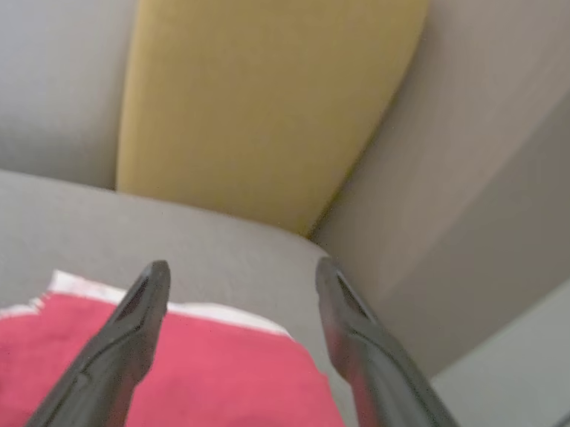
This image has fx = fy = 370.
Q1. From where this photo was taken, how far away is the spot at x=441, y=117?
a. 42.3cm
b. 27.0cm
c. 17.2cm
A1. a

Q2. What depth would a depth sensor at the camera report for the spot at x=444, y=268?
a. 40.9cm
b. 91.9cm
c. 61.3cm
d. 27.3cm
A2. a

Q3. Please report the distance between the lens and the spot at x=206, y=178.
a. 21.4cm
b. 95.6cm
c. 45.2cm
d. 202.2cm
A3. c

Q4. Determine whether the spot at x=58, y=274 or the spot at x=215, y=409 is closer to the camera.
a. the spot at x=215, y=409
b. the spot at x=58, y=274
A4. a

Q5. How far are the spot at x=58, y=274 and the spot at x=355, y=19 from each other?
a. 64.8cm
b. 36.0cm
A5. b

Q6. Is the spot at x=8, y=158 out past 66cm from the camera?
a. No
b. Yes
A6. a

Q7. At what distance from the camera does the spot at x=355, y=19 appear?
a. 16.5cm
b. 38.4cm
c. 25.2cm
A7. b

